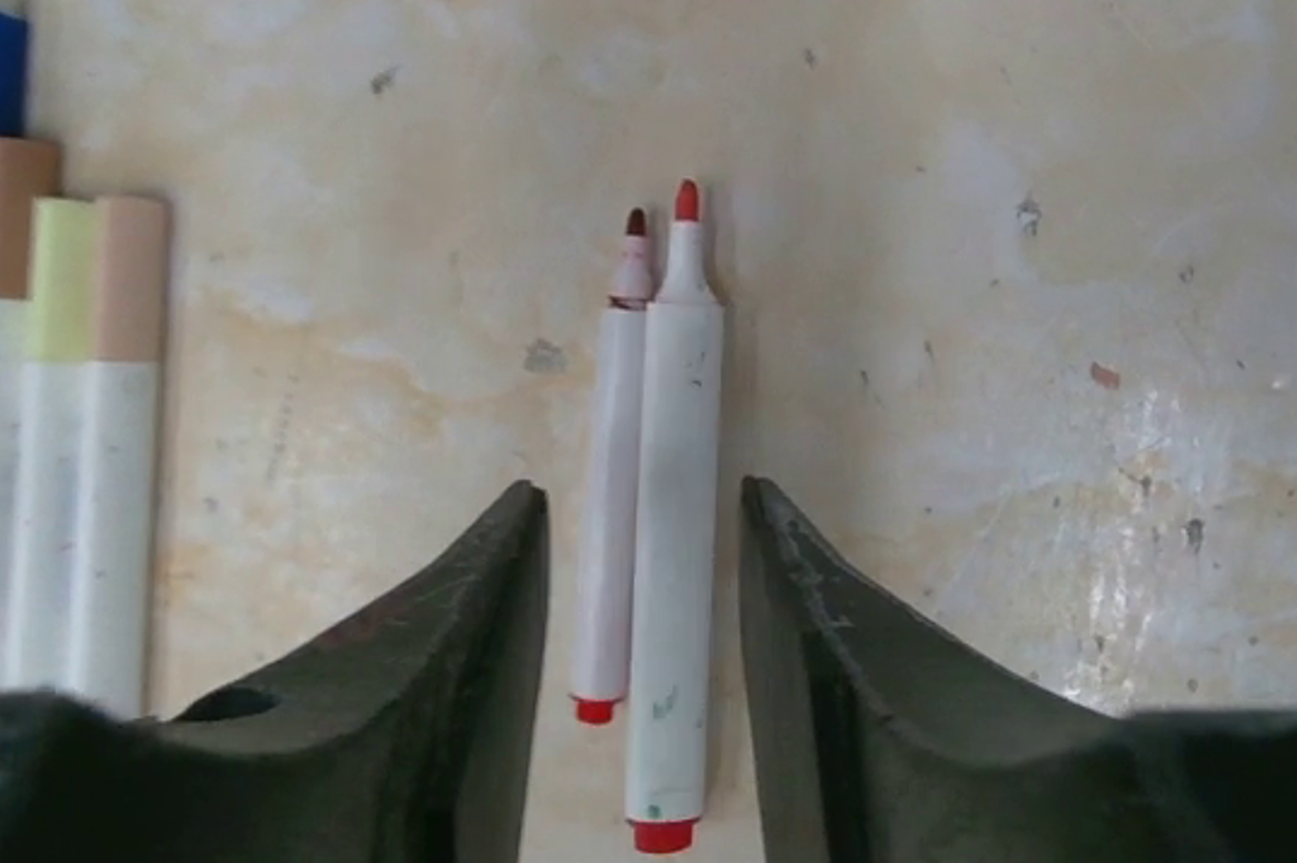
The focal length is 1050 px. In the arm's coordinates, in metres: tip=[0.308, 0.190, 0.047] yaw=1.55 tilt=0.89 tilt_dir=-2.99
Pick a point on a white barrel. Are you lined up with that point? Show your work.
White barrel: at (618, 350)
Spot straight below the gripper: (686, 480)
Error right in the image: about -0.010 m
Error up in the image: about 0.022 m
Image right, in the arm's axes = (cos(yaw), sin(yaw)) = (cos(1.55), sin(1.55)) = (0.021, 1.000)
Image up, in the arm's axes = (-sin(yaw), cos(yaw)) = (-1.000, 0.021)
Move = error right * image right + error up * image up = -0.010 * (0.021, 1.000) + 0.022 * (-1.000, 0.021) = (-0.022, -0.010) m
Target = tip + move = (0.308, 0.190) + (-0.022, -0.010) = (0.286, 0.180) m
Distance to move = sqrt((-0.022)^2 + (-0.010)^2) = 0.024 m
Lined up (within 0.02 m)? 0.024 >= 0.02, so no
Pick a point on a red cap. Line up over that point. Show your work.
Red cap: at (661, 835)
Spot straight below the gripper: (686, 480)
Error right in the image: about -0.004 m
Error up in the image: about -0.061 m
Image right, in the arm's axes = (cos(yaw), sin(yaw)) = (cos(1.55), sin(1.55)) = (0.021, 1.000)
Image up, in the arm's axes = (-sin(yaw), cos(yaw)) = (-1.000, 0.021)
Move = error right * image right + error up * image up = -0.004 * (0.021, 1.000) + (-0.061) * (-1.000, 0.021) = (0.061, -0.005) m
Target = tip + move = (0.308, 0.190) + (0.061, -0.005) = (0.369, 0.185) m
Distance to move = sqrt(0.061^2 + (-0.005)^2) = 0.061 m
Already lined up (within 0.02 m)? 0.061 >= 0.02, so no
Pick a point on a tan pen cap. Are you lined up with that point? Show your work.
Tan pen cap: at (128, 304)
Spot straight below the gripper: (686, 480)
Error right in the image: about -0.104 m
Error up in the image: about 0.030 m
Image right, in the arm's axes = (cos(yaw), sin(yaw)) = (cos(1.55), sin(1.55)) = (0.021, 1.000)
Image up, in the arm's axes = (-sin(yaw), cos(yaw)) = (-1.000, 0.021)
Move = error right * image right + error up * image up = -0.104 * (0.021, 1.000) + 0.030 * (-1.000, 0.021) = (-0.032, -0.103) m
Target = tip + move = (0.308, 0.190) + (-0.032, -0.103) = (0.276, 0.087) m
Distance to move = sqrt((-0.032)^2 + (-0.103)^2) = 0.108 m
Lined up (within 0.02 m)? 0.108 >= 0.02, so no
